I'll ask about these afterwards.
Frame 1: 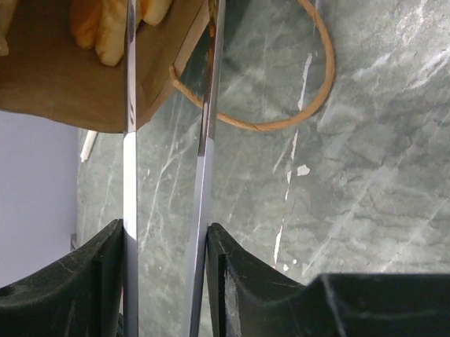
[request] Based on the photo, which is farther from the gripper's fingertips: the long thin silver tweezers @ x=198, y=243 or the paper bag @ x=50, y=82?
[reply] The paper bag.
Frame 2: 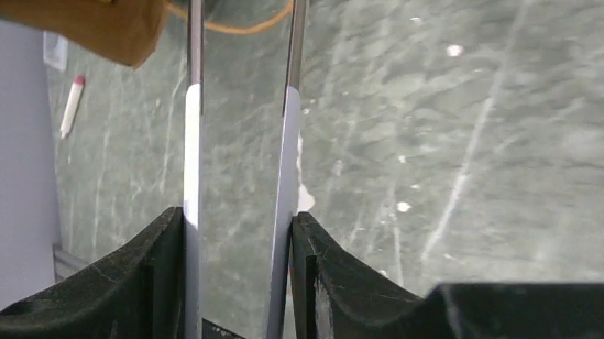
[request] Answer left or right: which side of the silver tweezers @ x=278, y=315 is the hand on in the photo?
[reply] Left.
